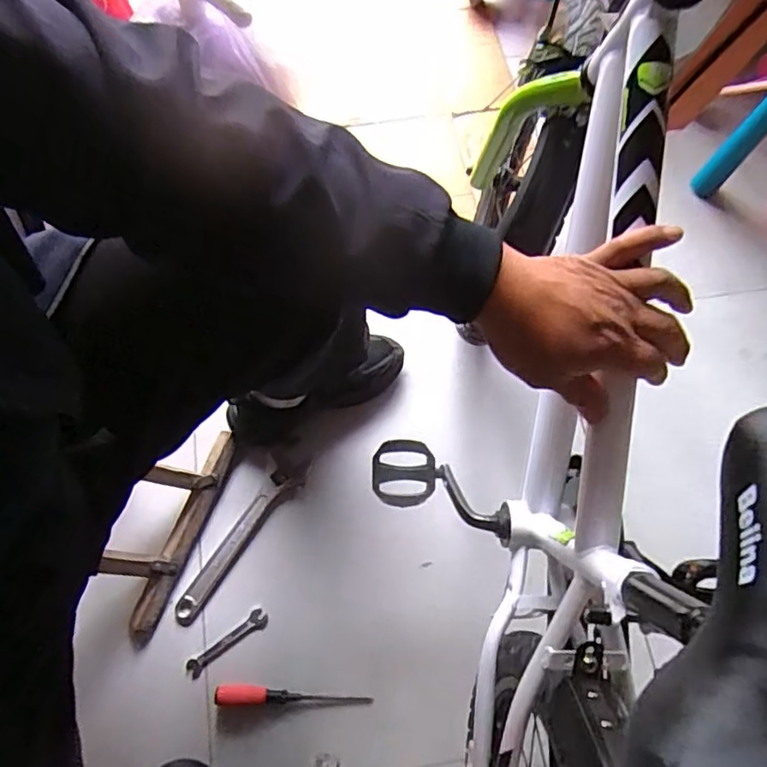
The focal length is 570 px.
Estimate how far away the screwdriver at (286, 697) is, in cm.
74.8
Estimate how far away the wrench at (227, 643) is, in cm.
76.7
